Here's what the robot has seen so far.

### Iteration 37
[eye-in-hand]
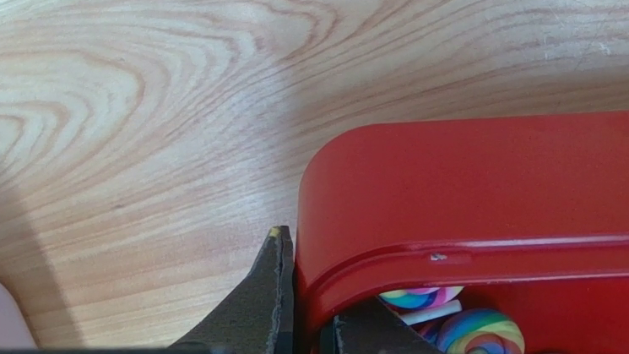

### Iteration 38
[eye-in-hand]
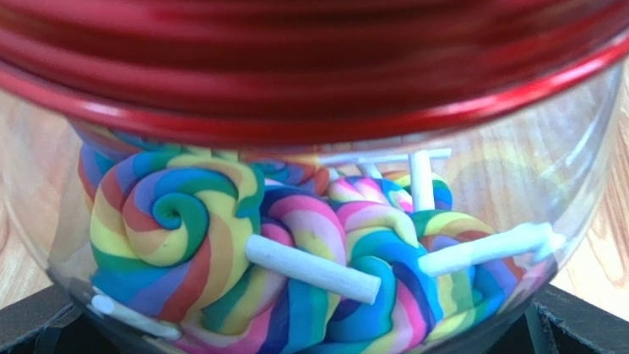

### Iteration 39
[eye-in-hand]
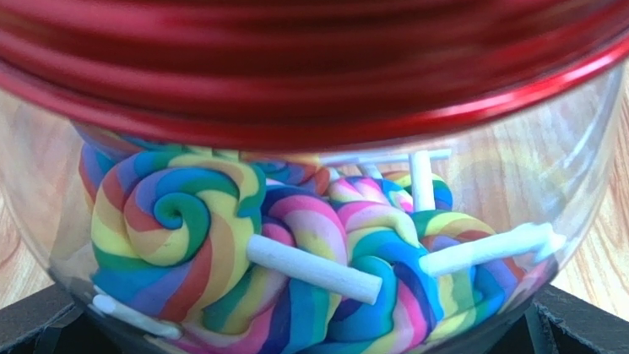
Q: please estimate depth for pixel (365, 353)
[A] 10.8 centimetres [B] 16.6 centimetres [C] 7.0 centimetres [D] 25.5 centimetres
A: C
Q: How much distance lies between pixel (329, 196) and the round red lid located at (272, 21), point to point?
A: 2.7 centimetres
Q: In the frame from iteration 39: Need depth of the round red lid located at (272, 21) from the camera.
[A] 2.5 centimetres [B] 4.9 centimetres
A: B
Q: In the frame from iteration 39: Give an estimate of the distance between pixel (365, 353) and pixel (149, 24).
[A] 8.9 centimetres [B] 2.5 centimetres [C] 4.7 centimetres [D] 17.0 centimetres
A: C
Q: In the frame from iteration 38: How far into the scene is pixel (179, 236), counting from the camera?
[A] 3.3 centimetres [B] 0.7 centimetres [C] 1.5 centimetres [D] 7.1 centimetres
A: D
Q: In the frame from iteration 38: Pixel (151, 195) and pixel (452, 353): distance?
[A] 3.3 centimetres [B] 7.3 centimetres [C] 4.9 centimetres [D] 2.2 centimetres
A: C
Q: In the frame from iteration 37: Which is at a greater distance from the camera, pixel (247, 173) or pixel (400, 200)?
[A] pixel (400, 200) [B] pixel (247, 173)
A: B
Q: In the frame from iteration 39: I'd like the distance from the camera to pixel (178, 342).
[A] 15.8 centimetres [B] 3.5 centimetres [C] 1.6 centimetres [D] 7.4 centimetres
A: D
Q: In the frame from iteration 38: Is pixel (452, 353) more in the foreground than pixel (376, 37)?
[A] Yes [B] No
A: B
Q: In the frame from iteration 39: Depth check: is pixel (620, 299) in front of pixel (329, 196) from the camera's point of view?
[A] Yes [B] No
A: B
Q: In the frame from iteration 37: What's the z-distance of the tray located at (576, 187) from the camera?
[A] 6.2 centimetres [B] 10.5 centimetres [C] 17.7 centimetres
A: B
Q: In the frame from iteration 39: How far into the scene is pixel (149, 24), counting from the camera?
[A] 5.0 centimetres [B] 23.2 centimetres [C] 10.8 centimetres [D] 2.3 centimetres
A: A
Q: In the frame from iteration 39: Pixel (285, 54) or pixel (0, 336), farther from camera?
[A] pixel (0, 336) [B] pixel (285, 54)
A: A
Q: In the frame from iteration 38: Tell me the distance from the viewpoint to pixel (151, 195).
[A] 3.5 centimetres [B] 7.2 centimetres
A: B
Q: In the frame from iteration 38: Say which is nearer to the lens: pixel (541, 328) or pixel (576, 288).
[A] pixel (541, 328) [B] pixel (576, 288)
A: A
